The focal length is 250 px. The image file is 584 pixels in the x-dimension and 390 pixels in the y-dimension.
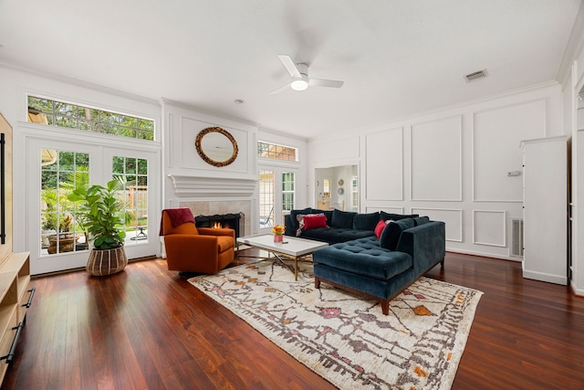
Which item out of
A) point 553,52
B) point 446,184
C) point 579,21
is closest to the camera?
point 579,21

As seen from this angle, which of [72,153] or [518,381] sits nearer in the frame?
[518,381]

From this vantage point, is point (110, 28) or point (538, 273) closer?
point (110, 28)

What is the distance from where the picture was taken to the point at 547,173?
10.1 ft

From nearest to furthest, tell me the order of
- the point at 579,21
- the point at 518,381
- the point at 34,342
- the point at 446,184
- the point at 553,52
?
the point at 518,381
the point at 34,342
the point at 579,21
the point at 553,52
the point at 446,184

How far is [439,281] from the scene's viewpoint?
3.09 m

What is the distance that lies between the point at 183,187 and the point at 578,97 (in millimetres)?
5463

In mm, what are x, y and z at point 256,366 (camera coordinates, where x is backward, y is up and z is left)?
(-1628, -1139, 233)

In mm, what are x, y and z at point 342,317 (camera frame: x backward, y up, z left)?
(-2227, -1111, -460)

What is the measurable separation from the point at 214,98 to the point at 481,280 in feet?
15.7

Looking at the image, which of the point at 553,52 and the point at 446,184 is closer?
the point at 553,52

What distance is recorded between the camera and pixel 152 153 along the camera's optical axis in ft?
14.2

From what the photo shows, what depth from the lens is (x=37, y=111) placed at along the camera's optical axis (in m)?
3.40

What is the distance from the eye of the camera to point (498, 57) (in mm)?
2957

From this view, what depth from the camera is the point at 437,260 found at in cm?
338

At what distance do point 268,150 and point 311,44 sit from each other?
12.5 feet

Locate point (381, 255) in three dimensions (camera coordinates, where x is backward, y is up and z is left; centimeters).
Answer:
(-252, -62, -93)

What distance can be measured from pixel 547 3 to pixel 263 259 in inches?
170

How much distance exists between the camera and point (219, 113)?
16.4ft

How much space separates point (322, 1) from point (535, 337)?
320 cm

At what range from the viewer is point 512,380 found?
58.2 inches

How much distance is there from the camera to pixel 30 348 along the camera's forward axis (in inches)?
71.9

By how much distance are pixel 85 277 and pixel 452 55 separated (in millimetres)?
5511
